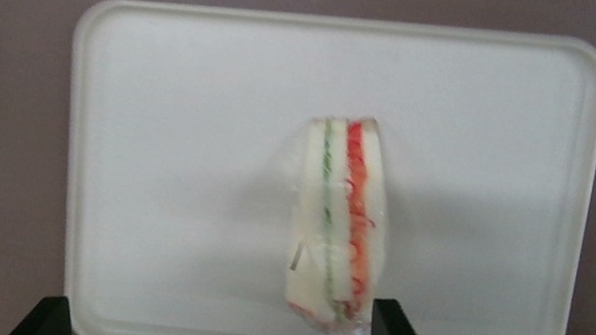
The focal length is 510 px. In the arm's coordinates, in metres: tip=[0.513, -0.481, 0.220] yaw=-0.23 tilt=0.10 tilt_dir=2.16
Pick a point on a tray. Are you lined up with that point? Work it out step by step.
Tray: pixel (197, 98)
Where the gripper would land: (266, 181)
Offset right in the picture ≈ -0.051 m
Offset up in the picture ≈ 0.063 m
Picture right, in the arm's axes = (cos(yaw), sin(yaw)) = (cos(-0.23), sin(-0.23)) = (0.974, -0.228)
Picture up, in the arm's axes = (-sin(yaw), cos(yaw)) = (0.228, 0.974)
Move = offset right × picture right + offset up × picture up = -0.051 × (0.974, -0.228) + 0.063 × (0.228, 0.974) = (-0.035, 0.073) m
Goal = tip + move = (0.513, -0.481) + (-0.035, 0.073) = (0.478, -0.408) m
Distance to move = √((-0.035)² + 0.073²) = 0.081 m
Lined up (within 0.02 m)? 0.081 ≥ 0.02, so no
